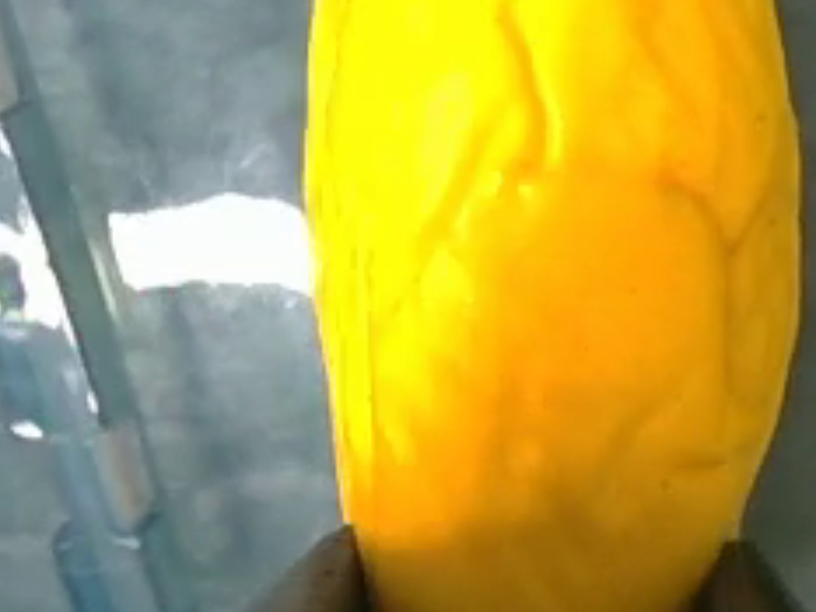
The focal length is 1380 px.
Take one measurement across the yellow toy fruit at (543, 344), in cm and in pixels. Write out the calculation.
True size ≈ 4.3 cm
Edge pixels: (323, 344), (796, 344)
Size in the image = 796 − 323 = 473 px
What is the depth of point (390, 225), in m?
0.114
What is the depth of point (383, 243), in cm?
11.5
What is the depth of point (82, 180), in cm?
16.4
